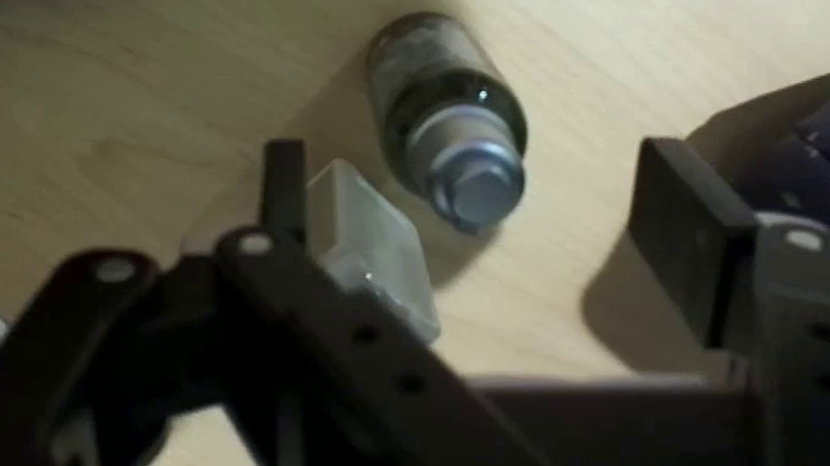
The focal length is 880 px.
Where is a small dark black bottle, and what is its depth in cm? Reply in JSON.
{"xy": [449, 115], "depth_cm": 16.3}
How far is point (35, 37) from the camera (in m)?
0.220
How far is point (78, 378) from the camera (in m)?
0.094
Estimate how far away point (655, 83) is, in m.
0.225
